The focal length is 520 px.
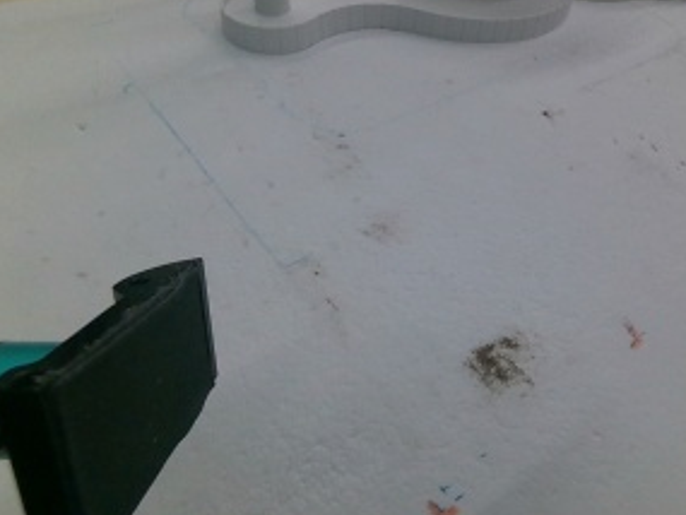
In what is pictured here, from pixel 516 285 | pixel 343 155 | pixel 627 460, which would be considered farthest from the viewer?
pixel 343 155

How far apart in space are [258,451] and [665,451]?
5.16 inches

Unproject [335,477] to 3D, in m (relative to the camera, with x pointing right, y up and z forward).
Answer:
(-0.002, -0.066, 0.158)

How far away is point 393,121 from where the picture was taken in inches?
10.51

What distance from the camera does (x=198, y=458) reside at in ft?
0.536

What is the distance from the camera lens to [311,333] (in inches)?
7.47

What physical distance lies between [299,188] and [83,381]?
179 mm

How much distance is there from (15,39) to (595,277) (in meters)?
0.326

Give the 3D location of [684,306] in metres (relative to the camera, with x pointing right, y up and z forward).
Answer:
(0.138, -0.020, 0.195)

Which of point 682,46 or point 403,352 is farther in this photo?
point 682,46

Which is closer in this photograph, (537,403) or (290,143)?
(537,403)

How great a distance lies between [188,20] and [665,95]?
28.9 cm

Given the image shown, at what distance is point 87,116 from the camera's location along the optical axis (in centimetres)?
26.6

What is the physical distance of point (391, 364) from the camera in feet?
0.595

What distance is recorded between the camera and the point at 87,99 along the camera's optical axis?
0.901 ft

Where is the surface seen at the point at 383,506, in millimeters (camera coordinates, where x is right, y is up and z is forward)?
(12, -73, 153)

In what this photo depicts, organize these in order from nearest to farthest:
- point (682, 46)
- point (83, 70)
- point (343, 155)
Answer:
point (343, 155), point (83, 70), point (682, 46)

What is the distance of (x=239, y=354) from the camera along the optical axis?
18.5 centimetres

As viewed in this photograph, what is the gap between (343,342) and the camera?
0.613 ft

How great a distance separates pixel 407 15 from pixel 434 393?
0.242m

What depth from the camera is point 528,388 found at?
0.174 m

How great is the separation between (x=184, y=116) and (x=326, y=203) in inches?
3.59

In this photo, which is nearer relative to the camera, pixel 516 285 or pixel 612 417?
pixel 612 417
